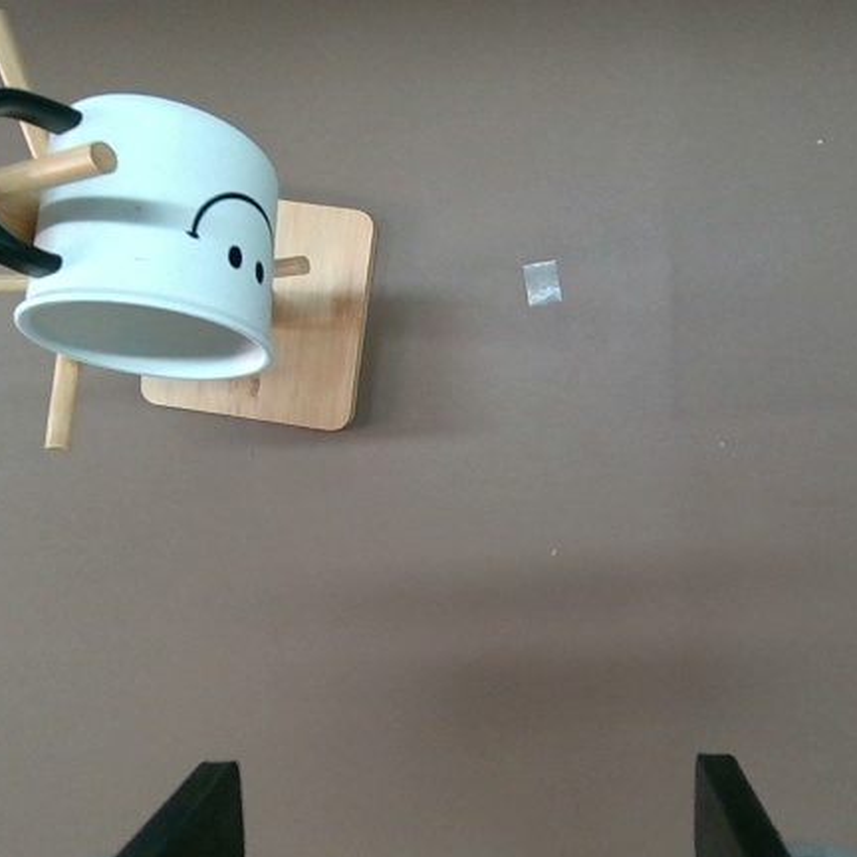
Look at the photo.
Which side of the frame should the white cup @ x=147, y=262 be slid toward to align with the gripper?
A) left B) right
B
i need to know: does the white cup @ x=147, y=262 go farther from the camera or closer to the camera when it's moved to the wooden block @ x=306, y=387?
A) closer B) farther
B
Hey, can you tell whether the gripper is left or right of the wooden block @ x=306, y=387 in this picture?
A) right B) left
A
Which vertical direction, in this photo, should the gripper move to close the distance between itself and the white cup @ x=147, y=262?
A) down B) up
B
I need the gripper to get away from the wooden block @ x=306, y=387. In the image, should it go down or up?
A) up B) down
B
